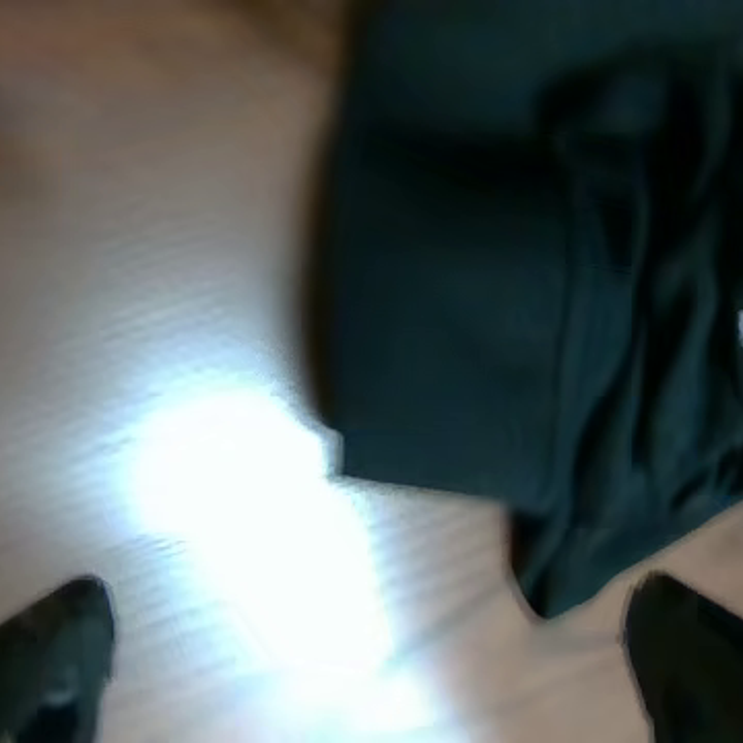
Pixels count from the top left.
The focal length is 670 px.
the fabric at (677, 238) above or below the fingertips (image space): above
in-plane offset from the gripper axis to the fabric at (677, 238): right: 7.7 cm, then up: 2.9 cm
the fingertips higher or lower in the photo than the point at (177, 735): higher
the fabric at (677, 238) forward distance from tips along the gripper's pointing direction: 9.4 cm
